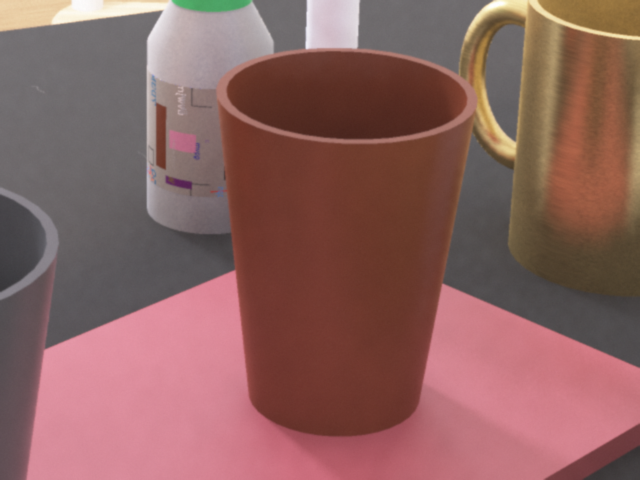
**Question:** Say whether the cup at (341, 227) sits closer to the lens than the mug at (569, 138) does.
**Answer:** Yes.

**Question:** distance from camera to the point at (253, 260) (cm)?
**Answer:** 64.4 cm.

**Question:** How far into the scene is the point at (360, 262), counting from the camera (cm)?
**Answer:** 63.0 cm.

**Question:** Is the point at (611, 30) out past 100 cm from the camera?
**Answer:** No.

**Question:** Less than 100 cm between the lens and the point at (528, 111)?
**Answer:** Yes.

**Question:** Find the distance between the point at (205, 203) and the camera. Give it in cm.
**Answer:** 80.5 cm.

